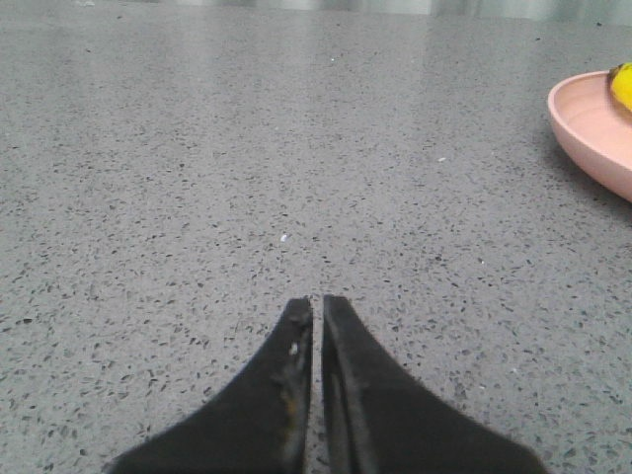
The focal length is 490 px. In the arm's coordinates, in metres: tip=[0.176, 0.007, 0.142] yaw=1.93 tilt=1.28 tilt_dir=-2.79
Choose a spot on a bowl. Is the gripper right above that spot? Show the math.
Bowl: pixel (591, 123)
Spot straight below the gripper: (305, 447)
Offset right in the picture ≈ 0.182 m
Offset up in the picture ≈ 0.219 m
Picture right, in the arm's axes = (cos(yaw), sin(yaw)) = (cos(1.93), sin(1.93)) = (-0.352, 0.936)
Picture up, in the arm's axes = (-sin(yaw), cos(yaw)) = (-0.936, -0.352)
Move = offset right * picture right + offset up * picture up = 0.182 * (-0.352, 0.936) + 0.219 * (-0.936, -0.352) = (-0.269, 0.093) m
Goal = tip + move = (0.176, 0.007) + (-0.269, 0.093) = (-0.093, 0.100) m
Distance to move = sqrt((-0.269)^2 + 0.093^2) = 0.285 m
Lined up (within 0.02 m)? 0.285 >= 0.02, so no
